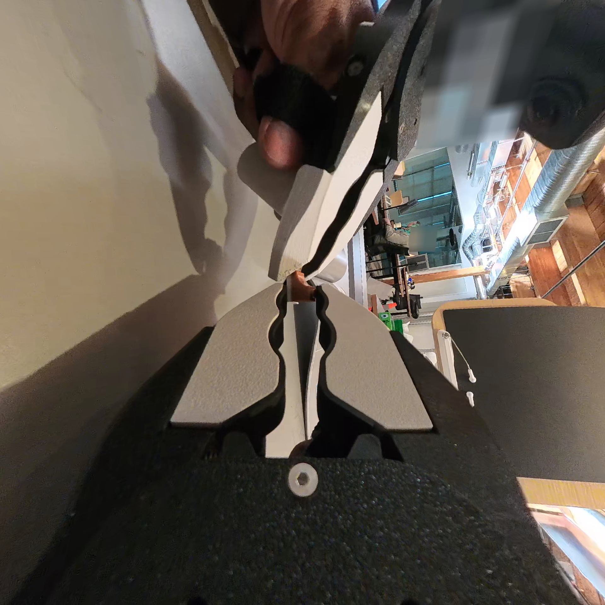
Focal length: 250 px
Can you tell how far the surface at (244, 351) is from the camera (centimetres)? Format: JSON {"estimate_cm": 8.4}
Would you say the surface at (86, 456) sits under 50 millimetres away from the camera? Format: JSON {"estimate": false}
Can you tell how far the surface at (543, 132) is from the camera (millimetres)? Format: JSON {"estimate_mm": 124}
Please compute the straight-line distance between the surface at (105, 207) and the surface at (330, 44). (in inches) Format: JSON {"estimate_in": 4.8}
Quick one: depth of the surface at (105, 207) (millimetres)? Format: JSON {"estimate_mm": 109}
